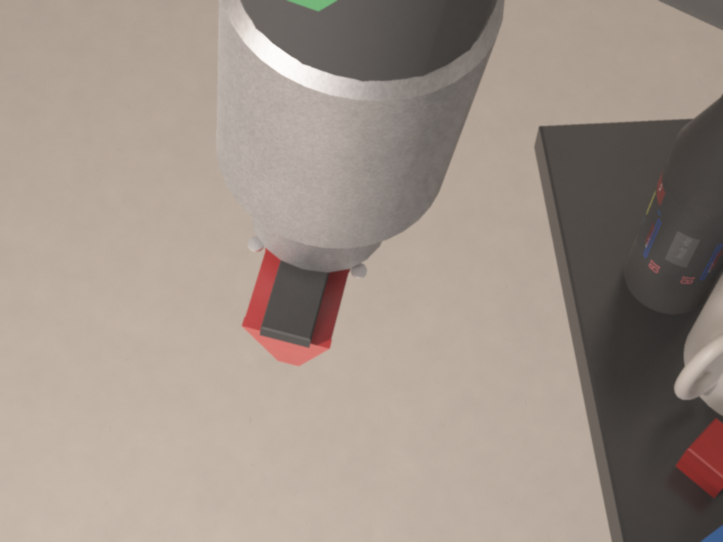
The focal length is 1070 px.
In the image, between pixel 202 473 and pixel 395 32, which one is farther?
pixel 202 473

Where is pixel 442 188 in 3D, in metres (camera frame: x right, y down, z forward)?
(0.144, -0.147, 1.906)

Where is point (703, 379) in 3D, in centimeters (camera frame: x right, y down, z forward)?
(21.6, 6.9, 67.5)

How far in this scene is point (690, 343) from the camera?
70.2 centimetres

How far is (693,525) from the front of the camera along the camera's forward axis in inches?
25.80

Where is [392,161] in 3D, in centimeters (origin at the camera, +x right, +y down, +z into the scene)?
(0.7, -2.6, 25.3)

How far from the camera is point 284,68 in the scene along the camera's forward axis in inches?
9.00

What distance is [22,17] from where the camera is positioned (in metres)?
2.121

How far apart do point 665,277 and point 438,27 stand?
522 millimetres

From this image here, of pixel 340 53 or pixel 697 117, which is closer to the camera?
pixel 340 53

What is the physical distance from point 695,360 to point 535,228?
4.097 feet

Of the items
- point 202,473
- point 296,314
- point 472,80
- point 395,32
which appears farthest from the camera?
point 202,473

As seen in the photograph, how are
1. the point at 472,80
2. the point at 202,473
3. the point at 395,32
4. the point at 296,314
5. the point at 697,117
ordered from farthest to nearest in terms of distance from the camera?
1. the point at 202,473
2. the point at 697,117
3. the point at 296,314
4. the point at 472,80
5. the point at 395,32

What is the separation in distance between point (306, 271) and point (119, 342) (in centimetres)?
146.6

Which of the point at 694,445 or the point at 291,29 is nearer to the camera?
the point at 291,29

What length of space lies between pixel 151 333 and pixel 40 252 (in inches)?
10.12

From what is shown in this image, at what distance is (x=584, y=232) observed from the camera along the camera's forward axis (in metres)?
0.770

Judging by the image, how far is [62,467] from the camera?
5.322 ft

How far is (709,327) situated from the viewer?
2.182ft

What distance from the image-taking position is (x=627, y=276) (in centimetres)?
74.2

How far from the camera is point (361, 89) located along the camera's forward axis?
0.748ft

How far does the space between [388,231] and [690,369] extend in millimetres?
394

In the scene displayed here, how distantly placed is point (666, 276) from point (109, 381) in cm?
117.8
